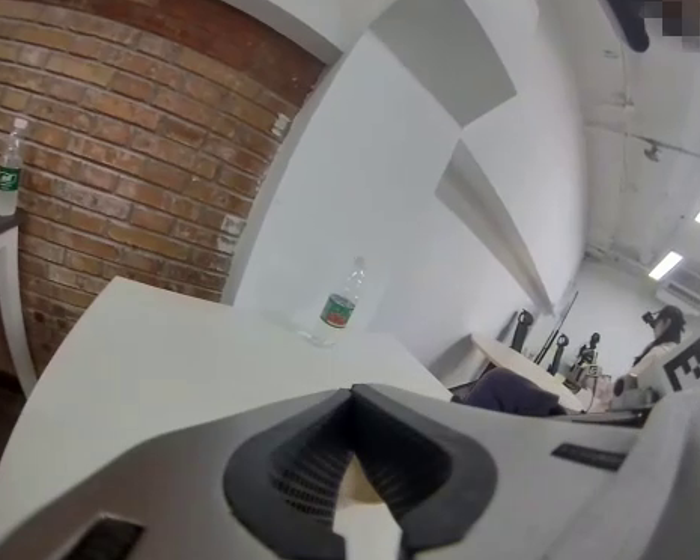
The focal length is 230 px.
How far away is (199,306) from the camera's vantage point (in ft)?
1.345

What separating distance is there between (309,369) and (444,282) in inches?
39.85

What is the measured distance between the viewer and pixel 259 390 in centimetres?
30.9

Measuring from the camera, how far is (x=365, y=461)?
92mm

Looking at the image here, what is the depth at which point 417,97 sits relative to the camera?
0.480 m

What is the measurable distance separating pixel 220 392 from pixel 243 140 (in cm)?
56.8

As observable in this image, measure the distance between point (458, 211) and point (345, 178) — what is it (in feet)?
2.528

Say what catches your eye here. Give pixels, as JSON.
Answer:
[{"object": "water bottle", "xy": [336, 303]}]

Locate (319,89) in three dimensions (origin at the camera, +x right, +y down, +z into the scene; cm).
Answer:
(-6.7, -44.6, 43.5)

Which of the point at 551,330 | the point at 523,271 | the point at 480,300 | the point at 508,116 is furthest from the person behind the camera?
the point at 551,330

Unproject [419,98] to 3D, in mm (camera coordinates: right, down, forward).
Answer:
(183, -470, 483)

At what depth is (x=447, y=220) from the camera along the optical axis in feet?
3.338

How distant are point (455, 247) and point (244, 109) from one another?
1098 mm

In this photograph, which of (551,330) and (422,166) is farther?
(551,330)

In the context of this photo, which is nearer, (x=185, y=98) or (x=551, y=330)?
(x=185, y=98)

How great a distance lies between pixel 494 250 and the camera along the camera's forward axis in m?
1.401

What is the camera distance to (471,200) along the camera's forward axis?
105.4 centimetres

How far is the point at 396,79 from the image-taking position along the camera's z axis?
1.417ft
